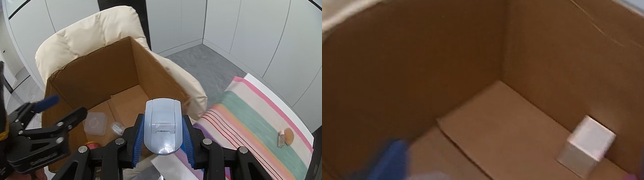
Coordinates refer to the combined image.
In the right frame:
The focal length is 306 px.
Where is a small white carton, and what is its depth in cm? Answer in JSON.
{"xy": [588, 143], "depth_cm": 34.5}
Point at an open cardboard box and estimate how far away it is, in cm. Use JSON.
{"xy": [369, 39], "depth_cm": 24.2}
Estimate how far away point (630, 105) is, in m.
0.325
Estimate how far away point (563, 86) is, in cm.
38.7
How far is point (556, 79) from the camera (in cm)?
38.9
